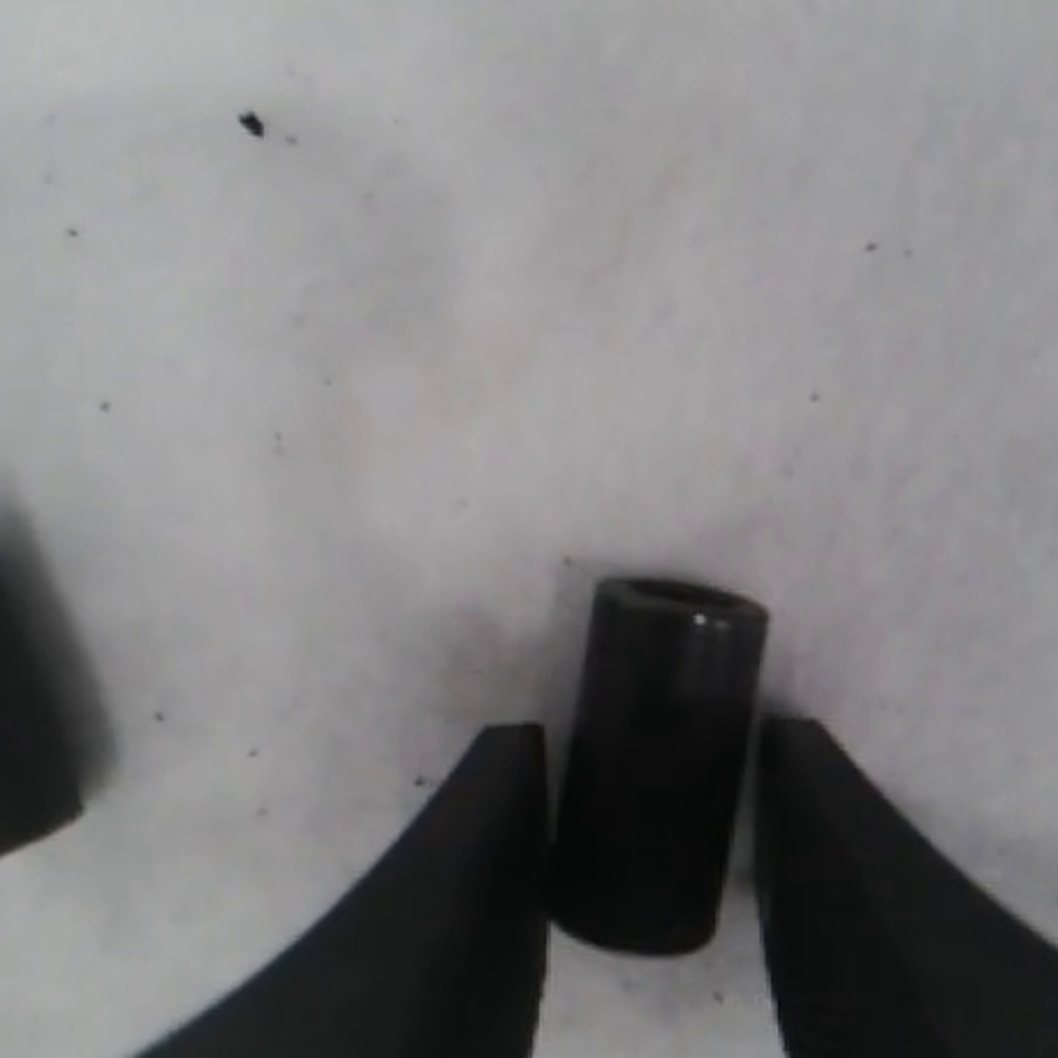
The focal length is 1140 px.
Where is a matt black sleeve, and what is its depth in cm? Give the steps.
Pixel: (663, 758)
Edges: (568, 751), (742, 782)
Span in pixels = √((742 − 568)² + (782 − 751)²) = 177 px
Actual span ≈ 1.7 cm
Distance from the camera = focal length × actual span / span in pixels = 1140 × 1.7 / 177 = 10.9 cm
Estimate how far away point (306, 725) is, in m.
0.128
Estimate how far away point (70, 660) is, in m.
0.129
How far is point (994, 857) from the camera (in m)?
0.125
